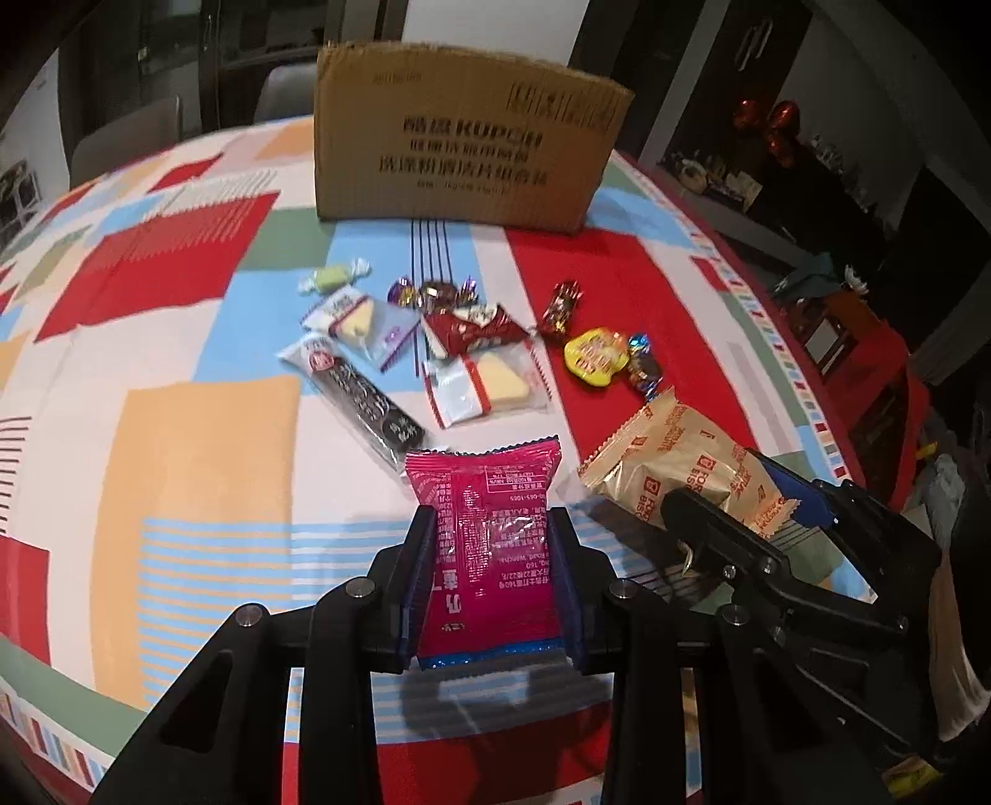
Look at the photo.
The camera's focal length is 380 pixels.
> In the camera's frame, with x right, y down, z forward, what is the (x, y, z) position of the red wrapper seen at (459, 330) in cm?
(-1.7, -4.9, 20.2)
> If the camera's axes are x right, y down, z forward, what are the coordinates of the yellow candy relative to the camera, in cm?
(6.0, -3.8, 21.6)
